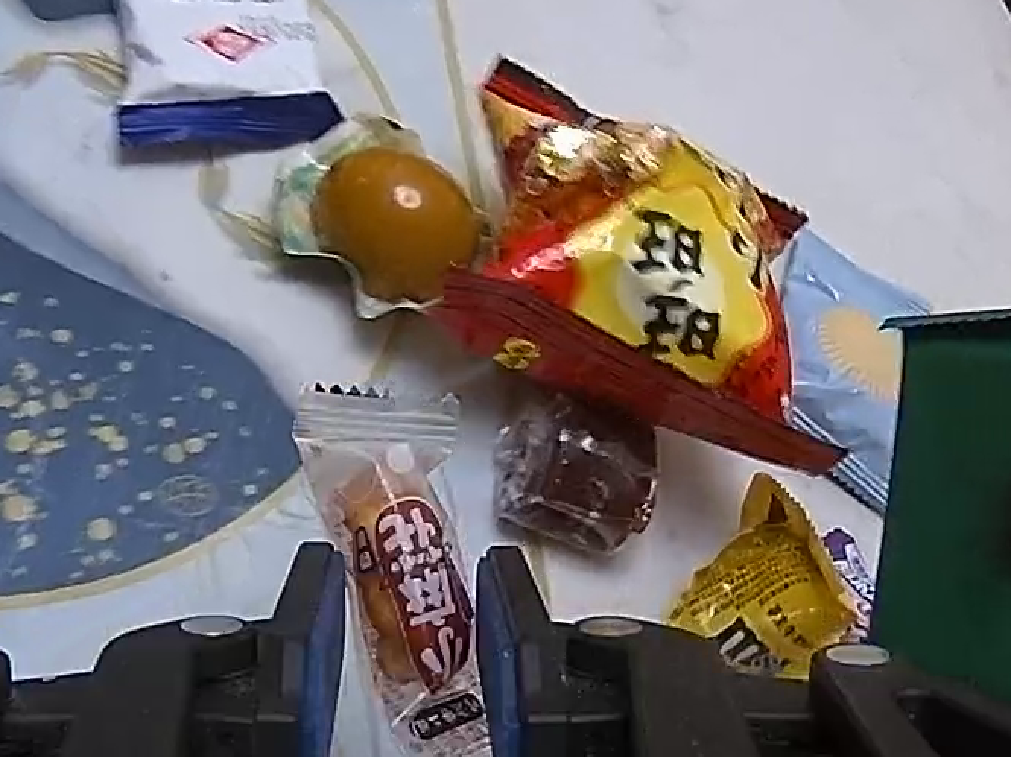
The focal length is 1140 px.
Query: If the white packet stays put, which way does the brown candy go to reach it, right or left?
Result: left
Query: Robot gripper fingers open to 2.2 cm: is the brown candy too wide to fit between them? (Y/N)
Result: Y
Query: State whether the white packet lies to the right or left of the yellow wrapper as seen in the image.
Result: left
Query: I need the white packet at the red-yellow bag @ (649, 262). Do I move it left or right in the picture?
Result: right
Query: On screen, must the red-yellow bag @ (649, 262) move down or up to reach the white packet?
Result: up
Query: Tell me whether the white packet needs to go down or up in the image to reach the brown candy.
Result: down
